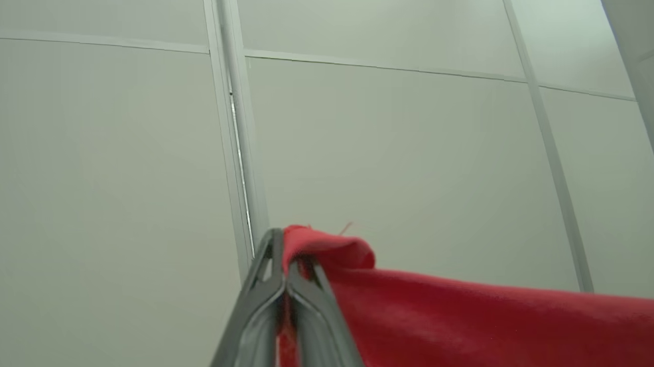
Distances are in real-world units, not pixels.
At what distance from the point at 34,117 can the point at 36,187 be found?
0.118m

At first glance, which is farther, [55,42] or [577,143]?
[577,143]

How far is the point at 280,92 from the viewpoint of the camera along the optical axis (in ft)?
2.304

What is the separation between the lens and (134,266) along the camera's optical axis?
501mm

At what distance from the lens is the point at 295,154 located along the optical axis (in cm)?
68.5

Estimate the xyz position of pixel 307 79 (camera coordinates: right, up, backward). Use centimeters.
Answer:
(-4.6, 22.9, -73.9)

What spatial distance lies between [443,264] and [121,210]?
656 mm

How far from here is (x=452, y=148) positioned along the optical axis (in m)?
0.824

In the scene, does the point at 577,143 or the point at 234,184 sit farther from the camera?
the point at 577,143

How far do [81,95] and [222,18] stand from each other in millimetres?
321

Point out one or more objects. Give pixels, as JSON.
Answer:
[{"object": "garment", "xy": [465, 346]}]

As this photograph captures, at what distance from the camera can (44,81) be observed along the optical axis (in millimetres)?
503

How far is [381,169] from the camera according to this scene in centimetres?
76.0

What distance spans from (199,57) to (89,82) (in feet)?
0.681

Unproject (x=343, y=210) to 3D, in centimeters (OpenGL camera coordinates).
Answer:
(3.2, -5.8, -70.3)

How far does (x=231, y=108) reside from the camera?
650 millimetres

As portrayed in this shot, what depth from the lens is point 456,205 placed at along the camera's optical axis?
2.584 feet

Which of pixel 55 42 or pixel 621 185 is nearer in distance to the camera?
pixel 55 42
